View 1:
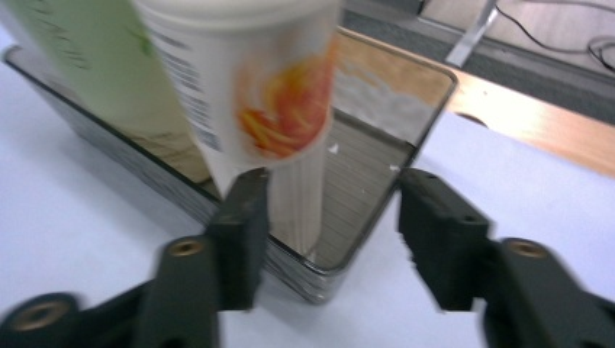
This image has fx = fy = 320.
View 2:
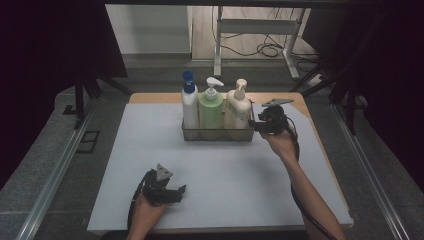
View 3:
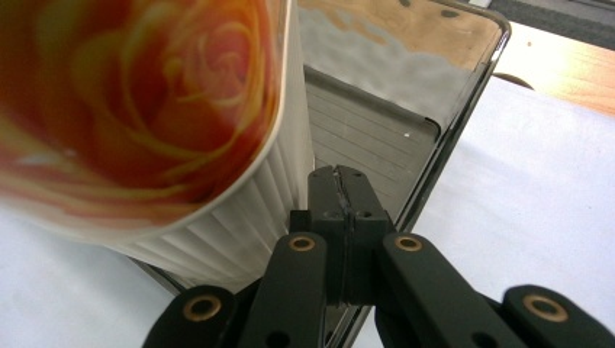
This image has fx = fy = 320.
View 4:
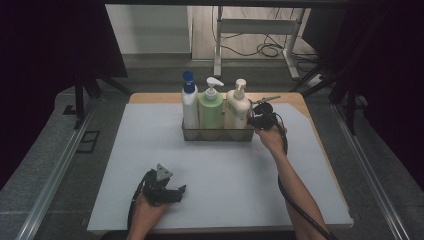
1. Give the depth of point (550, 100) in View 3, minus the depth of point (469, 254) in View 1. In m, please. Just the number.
0.126
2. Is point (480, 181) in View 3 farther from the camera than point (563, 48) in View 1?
No
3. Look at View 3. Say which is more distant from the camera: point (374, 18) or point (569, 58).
point (569, 58)
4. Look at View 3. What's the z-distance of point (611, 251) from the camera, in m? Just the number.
0.155
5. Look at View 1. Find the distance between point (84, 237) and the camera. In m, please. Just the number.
0.218
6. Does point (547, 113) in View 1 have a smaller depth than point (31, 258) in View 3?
No
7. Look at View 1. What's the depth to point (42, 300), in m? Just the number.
0.056
